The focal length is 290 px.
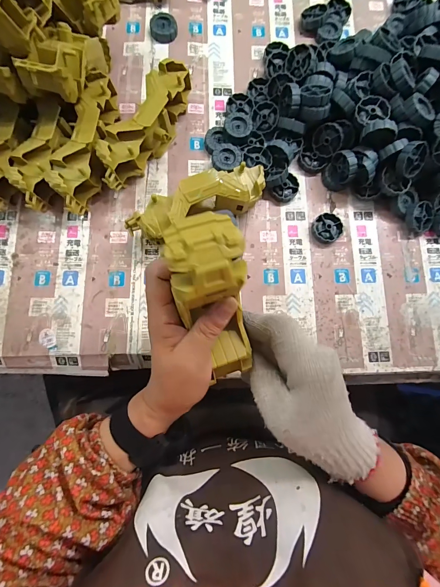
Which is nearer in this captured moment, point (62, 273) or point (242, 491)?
point (242, 491)

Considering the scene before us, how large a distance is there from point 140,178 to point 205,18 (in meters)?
0.28

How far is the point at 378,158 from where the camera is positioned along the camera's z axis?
36.0cm

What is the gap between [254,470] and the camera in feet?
0.93

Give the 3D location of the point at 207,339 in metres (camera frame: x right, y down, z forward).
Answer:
(-0.010, 0.037, 0.231)

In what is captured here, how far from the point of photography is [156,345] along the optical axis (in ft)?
0.79

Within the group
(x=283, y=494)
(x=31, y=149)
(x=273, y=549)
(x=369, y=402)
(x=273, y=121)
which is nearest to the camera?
(x=273, y=549)

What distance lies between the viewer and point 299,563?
201mm

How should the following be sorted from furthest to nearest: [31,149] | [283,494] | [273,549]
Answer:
[31,149] > [283,494] > [273,549]

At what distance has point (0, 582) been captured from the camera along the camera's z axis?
0.22 metres

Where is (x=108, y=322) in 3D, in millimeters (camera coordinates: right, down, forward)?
(-140, 36, 363)

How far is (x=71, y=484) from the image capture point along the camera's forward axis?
0.777 feet

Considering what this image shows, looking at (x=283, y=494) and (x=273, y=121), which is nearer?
(x=283, y=494)

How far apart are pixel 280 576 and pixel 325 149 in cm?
44.7

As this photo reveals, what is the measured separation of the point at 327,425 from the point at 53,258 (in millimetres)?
369

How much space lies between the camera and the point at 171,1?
43.4 centimetres

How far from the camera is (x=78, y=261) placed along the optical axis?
0.37 metres

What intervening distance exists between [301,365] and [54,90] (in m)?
0.38

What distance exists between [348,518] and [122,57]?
60.5 cm

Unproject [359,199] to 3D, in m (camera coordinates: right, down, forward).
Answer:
(0.195, -0.131, 0.402)

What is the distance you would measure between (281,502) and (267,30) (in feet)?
2.01

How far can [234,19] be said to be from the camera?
0.44 meters
